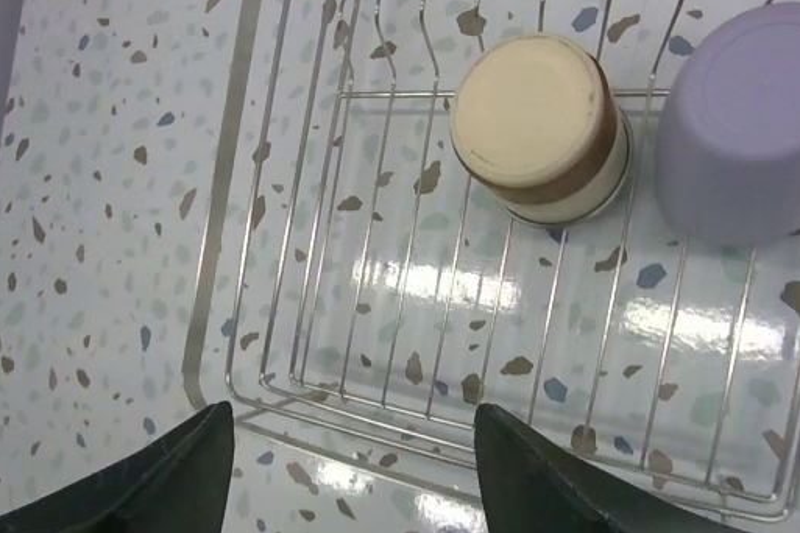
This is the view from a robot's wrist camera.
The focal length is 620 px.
Q: Based on this photo, does the end effector appear right of the cream-bottomed cup seen at x=537, y=125?
A: no
Q: If we want the gripper closer to the lavender cup seen at x=752, y=117, do we nudge it right or left?
A: right
